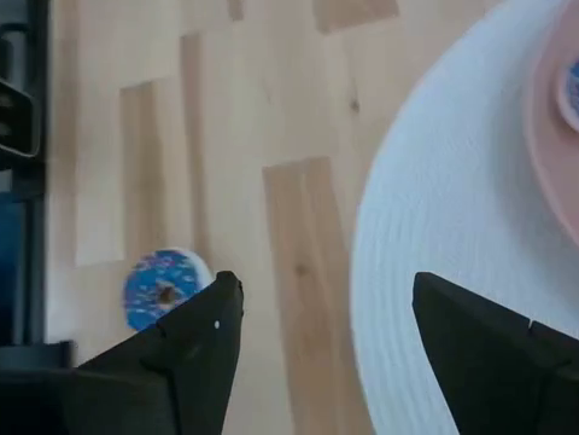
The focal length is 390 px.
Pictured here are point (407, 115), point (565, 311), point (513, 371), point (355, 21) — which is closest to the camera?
point (513, 371)

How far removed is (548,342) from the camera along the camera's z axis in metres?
0.065

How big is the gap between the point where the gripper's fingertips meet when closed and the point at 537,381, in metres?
0.057

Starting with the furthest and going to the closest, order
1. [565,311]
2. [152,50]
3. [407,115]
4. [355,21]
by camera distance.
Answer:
[152,50], [355,21], [407,115], [565,311]

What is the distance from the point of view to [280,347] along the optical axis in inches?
7.59

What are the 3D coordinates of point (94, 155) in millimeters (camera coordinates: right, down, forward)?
(-121, -39, 242)

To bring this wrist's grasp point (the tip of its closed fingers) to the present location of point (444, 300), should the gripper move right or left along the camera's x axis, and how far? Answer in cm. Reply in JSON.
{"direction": "right", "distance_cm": 2.5}

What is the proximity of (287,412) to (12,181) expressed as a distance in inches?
8.68

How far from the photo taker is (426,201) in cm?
19.1

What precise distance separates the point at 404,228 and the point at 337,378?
79 millimetres

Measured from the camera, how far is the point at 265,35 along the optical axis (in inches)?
9.22

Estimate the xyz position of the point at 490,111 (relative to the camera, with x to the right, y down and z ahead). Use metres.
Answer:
(0.100, -0.052, 0.194)

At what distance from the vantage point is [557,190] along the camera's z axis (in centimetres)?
16.2

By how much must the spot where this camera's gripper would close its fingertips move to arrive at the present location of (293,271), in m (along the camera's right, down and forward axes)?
(-0.008, 0.008, 0.091)

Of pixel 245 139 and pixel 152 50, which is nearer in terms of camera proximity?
pixel 245 139

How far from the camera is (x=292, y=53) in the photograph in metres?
0.228

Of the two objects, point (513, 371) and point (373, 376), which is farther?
point (373, 376)

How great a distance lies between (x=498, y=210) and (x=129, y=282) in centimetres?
18.5

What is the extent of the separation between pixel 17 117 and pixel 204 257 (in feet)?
0.470

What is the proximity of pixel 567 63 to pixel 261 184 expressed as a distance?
15.5 cm

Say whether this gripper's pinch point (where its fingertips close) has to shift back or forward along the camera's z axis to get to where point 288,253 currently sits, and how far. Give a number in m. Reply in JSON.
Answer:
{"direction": "forward", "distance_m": 0.093}

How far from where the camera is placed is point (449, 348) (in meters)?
0.086

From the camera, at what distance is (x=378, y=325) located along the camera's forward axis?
0.183 meters

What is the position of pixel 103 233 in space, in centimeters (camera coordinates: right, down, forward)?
(-11.0, 1.0, 22.8)

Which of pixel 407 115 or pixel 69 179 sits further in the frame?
pixel 69 179

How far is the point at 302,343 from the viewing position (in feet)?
0.627
